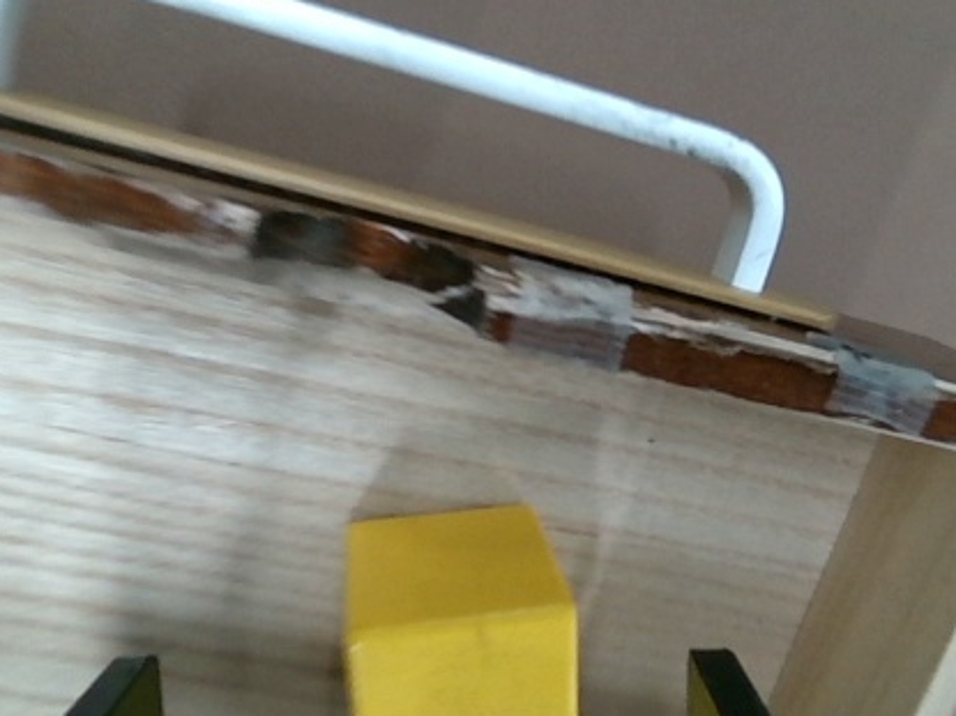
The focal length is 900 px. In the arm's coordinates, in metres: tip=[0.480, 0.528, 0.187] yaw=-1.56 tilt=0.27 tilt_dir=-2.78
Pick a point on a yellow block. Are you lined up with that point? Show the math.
Yellow block: pixel (464, 622)
Spot straight below the gripper: (415, 481)
Offset right in the picture ≈ 0.009 m
Offset up in the picture ≈ -0.006 m
Picture right, in the arm's axes = (cos(yaw), sin(yaw)) = (cos(-1.56), sin(-1.56)) = (0.011, -1.000)
Picture up, in the arm's axes = (-sin(yaw), cos(yaw)) = (1.000, 0.011)
Move = offset right × picture right + offset up × picture up = 0.009 × (0.011, -1.000) + (-0.006) × (1.000, 0.011) = (-0.006, -0.009) m
Goal = tip + move = (0.480, 0.528) + (-0.006, -0.009) = (0.474, 0.519) m
Distance to move = √((-0.006)² + (-0.009)²) = 0.011 m
Lined up (within 0.02 m)? 0.011 < 0.02, so yes
